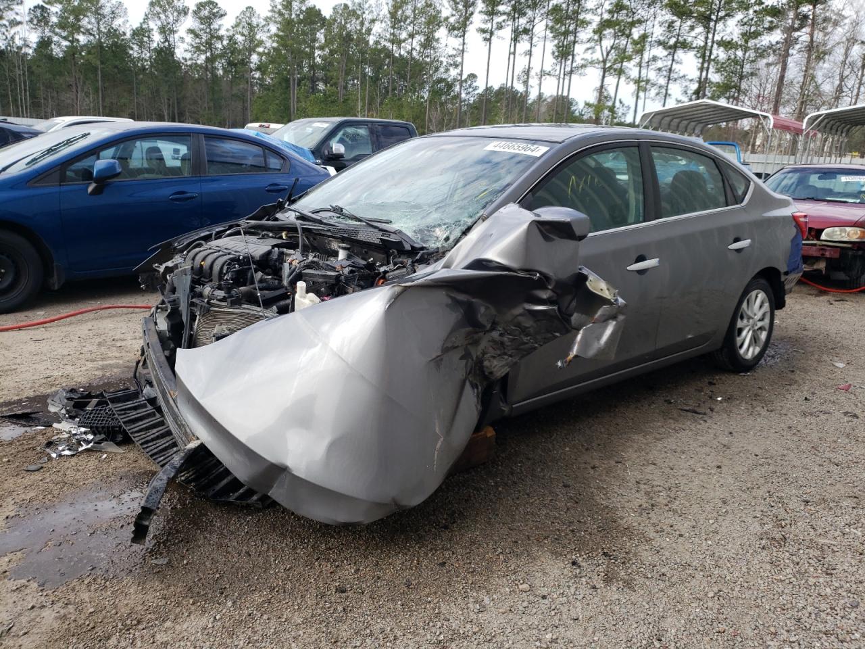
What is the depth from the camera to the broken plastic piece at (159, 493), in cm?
239.8
